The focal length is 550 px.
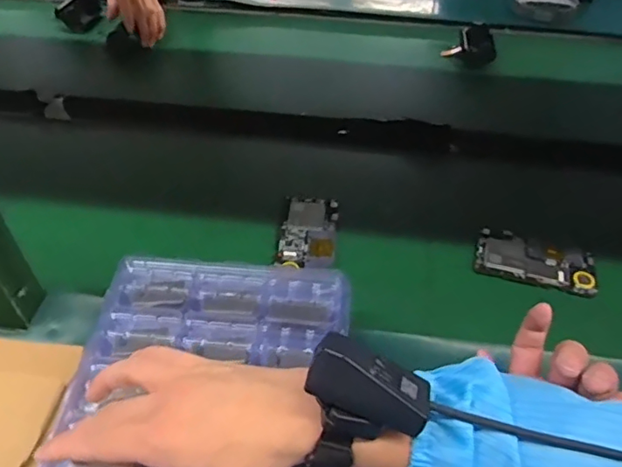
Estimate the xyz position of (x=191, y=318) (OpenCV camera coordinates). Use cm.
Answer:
(-10.0, 7.2, 46.6)

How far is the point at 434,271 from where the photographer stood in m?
0.598

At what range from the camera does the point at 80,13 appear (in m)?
0.949

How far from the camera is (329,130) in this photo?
2.494 ft

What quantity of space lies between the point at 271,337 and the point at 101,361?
0.135 meters

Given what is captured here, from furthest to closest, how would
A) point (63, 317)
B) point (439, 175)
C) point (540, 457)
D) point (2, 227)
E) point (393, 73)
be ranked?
point (393, 73) > point (439, 175) > point (63, 317) > point (2, 227) > point (540, 457)

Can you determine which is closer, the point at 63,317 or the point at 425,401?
the point at 425,401

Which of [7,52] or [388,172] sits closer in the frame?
[388,172]

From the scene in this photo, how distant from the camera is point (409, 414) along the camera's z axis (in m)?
0.303

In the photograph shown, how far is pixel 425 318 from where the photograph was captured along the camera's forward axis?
56.5cm

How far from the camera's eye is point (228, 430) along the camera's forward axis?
33.3cm

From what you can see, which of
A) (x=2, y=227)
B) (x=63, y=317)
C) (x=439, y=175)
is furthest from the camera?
(x=439, y=175)

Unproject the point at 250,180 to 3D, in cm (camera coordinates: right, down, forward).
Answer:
(-8.6, -7.5, 79.0)

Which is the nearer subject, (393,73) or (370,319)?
(370,319)

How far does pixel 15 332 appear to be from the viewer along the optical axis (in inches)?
20.47

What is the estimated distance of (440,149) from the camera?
73.9 centimetres

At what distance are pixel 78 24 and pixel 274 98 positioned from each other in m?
0.354

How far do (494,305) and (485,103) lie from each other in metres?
0.463

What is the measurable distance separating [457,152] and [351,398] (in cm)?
50.9

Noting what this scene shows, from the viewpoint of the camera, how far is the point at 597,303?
571 mm

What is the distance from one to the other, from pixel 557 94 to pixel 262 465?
2.508 ft

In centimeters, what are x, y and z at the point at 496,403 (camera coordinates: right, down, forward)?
(10.7, 9.8, 32.1)

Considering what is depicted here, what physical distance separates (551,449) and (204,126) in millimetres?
605
